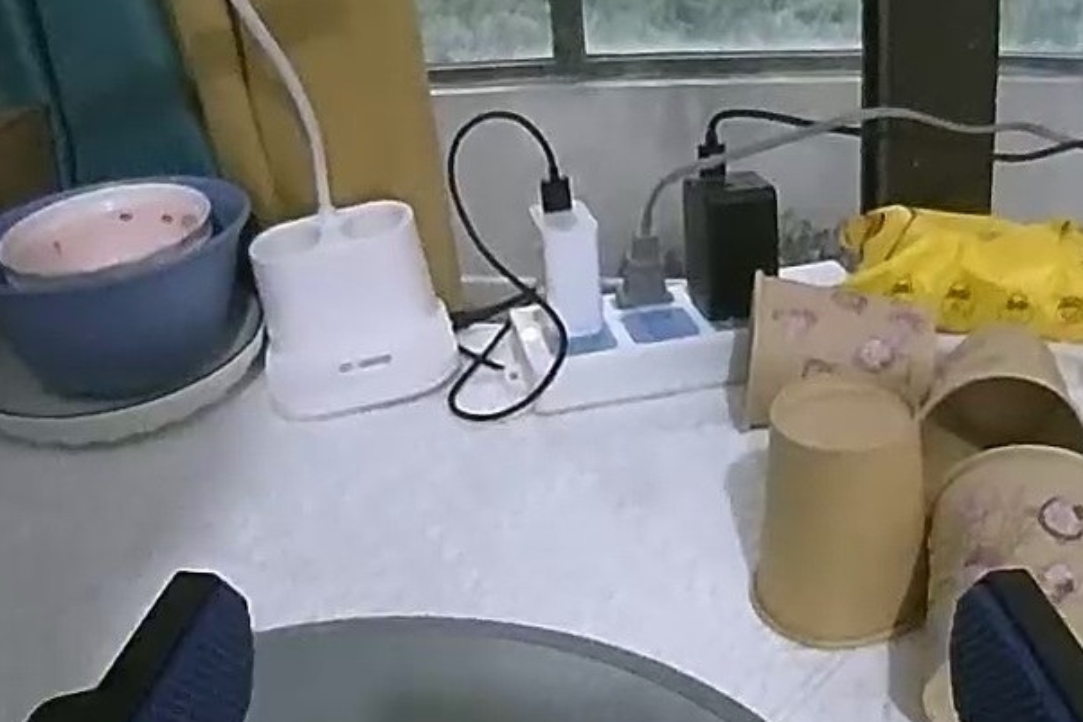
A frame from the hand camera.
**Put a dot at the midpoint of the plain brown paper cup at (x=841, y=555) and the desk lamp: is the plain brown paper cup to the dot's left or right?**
right

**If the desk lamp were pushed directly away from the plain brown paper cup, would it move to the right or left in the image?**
left

